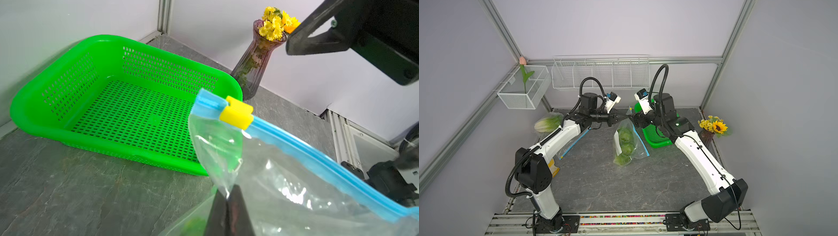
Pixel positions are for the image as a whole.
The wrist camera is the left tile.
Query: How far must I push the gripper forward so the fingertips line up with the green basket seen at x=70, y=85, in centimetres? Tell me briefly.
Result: Still 26.2 cm.
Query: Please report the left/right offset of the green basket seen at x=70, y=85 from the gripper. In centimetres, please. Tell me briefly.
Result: Best guess: 30.3 cm left.
